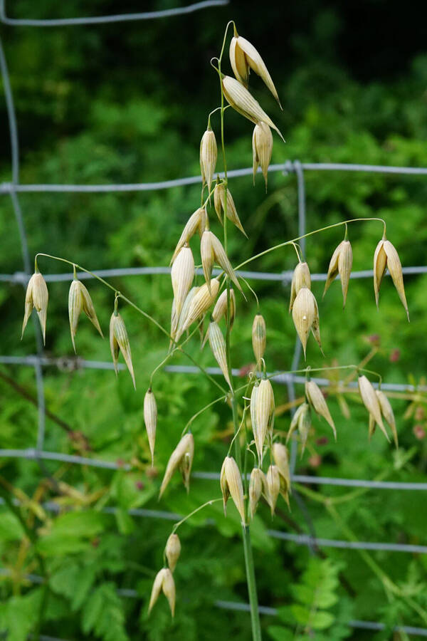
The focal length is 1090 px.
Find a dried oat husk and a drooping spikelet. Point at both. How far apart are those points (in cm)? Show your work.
Dried oat husk: pixel (150, 419), depth ~ 34.5 cm
Drooping spikelet: pixel (393, 268), depth ~ 32.3 cm
Gap in the image plane ~ 8.7 cm
Depth gap = 34.5 - 32.3 = 2.2 cm
Total distance = sqrt(gap in the image plane**2 + depth gap**2) = sqrt(8.7**2 + 2.2**2) = 9.0 cm
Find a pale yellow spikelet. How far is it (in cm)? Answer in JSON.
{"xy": [396, 272], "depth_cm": 32.2}
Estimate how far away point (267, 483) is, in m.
0.345
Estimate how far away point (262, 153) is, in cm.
32.5
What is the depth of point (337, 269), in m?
0.336
